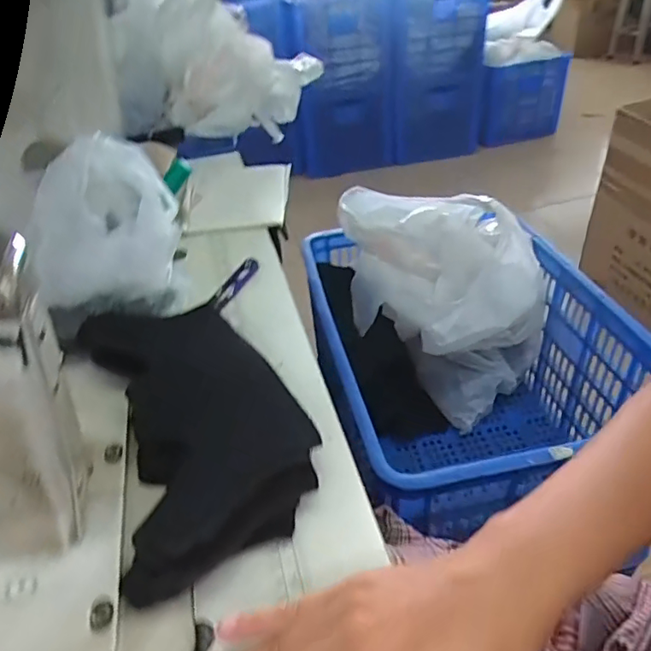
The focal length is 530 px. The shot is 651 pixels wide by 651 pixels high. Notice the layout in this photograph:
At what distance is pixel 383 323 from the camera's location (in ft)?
3.038

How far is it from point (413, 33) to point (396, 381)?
157.8 centimetres

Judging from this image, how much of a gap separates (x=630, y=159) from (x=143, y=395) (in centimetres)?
149.5

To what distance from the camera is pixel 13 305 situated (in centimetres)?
24.5

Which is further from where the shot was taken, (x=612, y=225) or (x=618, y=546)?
(x=612, y=225)

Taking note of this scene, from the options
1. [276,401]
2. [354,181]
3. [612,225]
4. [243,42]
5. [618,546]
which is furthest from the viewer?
[354,181]

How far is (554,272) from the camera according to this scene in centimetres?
87.5

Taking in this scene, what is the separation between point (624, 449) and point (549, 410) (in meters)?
0.709

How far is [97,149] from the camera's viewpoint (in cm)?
42.6

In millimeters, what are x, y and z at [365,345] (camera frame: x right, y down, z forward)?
(70, 35, 937)

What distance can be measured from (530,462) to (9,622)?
1.547 ft

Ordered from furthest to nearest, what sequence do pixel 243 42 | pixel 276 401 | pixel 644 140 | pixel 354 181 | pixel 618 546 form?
pixel 354 181 > pixel 644 140 > pixel 243 42 > pixel 276 401 > pixel 618 546

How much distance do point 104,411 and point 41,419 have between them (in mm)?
132

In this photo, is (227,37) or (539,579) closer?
(539,579)

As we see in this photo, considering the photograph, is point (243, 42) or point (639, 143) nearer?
point (243, 42)

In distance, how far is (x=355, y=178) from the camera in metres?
2.081

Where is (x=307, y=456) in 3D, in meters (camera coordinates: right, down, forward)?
(-0.011, 0.084, 0.341)

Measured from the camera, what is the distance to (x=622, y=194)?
59.48 inches

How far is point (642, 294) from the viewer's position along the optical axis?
4.985 ft

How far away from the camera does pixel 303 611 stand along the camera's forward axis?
0.255m

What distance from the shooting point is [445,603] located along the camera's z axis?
231 mm

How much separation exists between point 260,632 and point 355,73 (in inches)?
79.01

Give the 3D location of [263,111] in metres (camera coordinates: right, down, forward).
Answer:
(-0.111, -0.383, 0.951)
